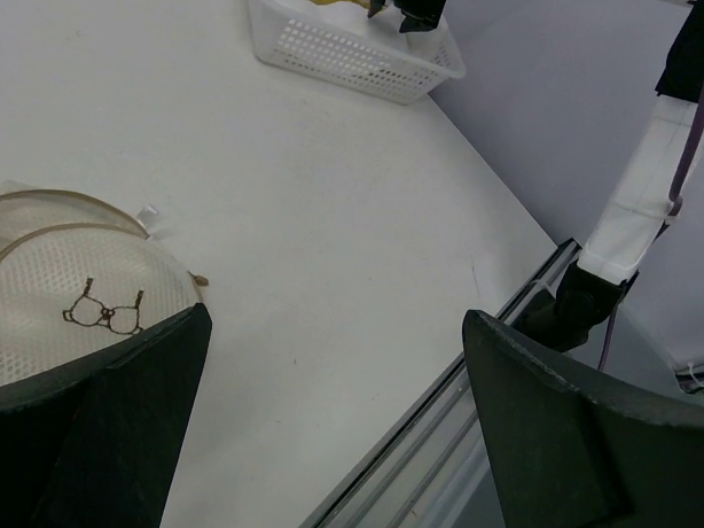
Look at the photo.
what depth is point (325, 167) at
I need it in millimeters. ~591 mm
Which one is more distant from the lens: point (328, 286) or point (220, 316)? point (328, 286)
Estimate how far from the lens point (88, 390) is. I need it in millimeters. ~83 mm
Okay, point (231, 492) versus point (429, 215): which one's closer to the camera? point (231, 492)
Tell me how far into the scene point (309, 409) sits, measured from the camera. I need it in millimeters. ~416 mm
